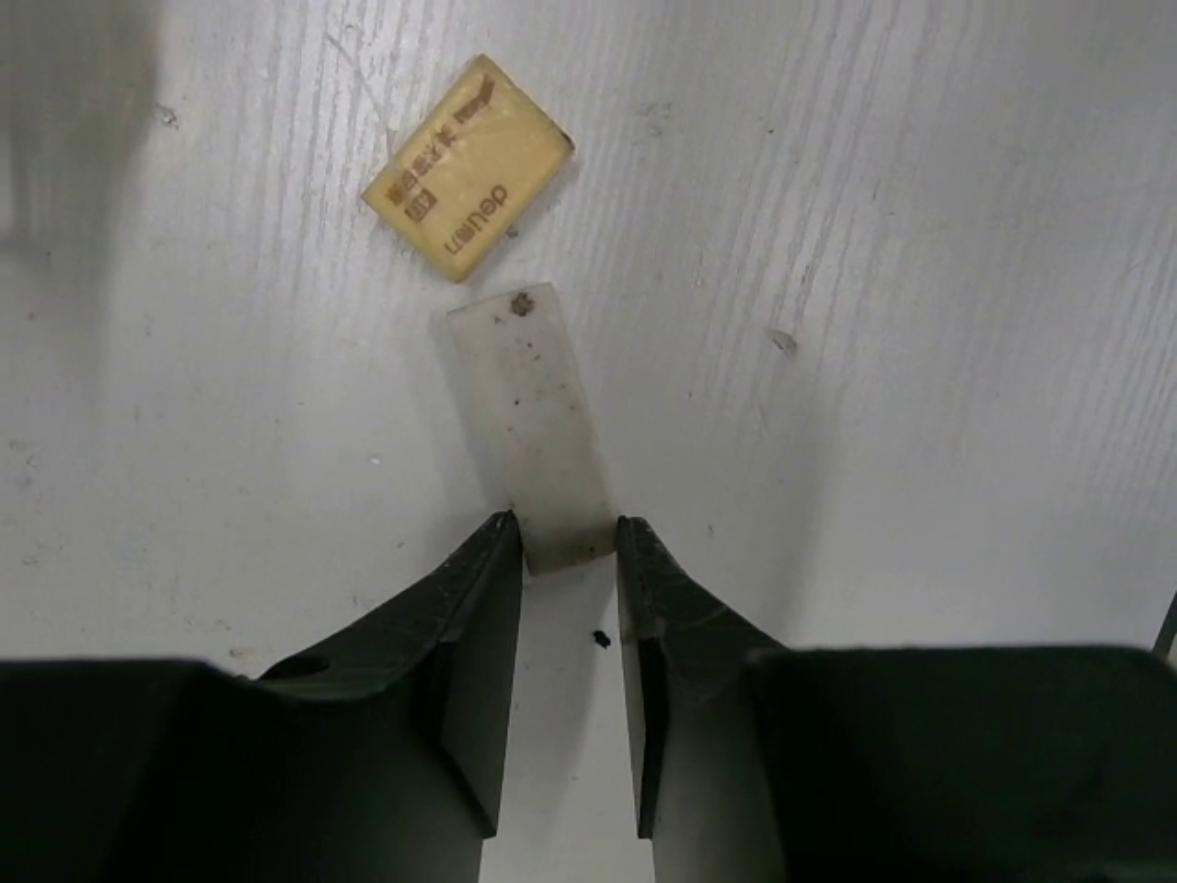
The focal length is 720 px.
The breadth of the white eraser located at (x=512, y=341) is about 2 centimeters.
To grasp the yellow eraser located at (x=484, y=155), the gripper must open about 2 centimeters.
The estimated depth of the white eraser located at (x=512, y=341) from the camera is 14 centimeters.
